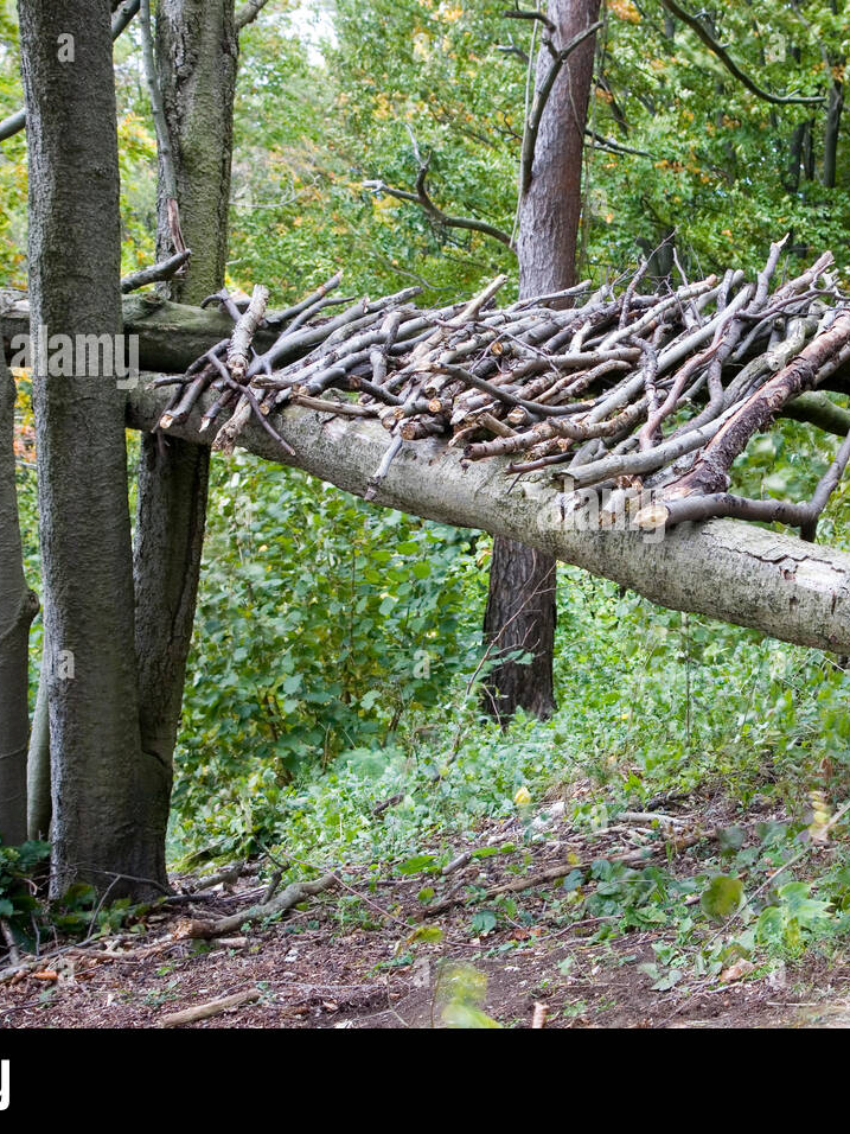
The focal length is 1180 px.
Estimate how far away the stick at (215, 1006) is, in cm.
365.6
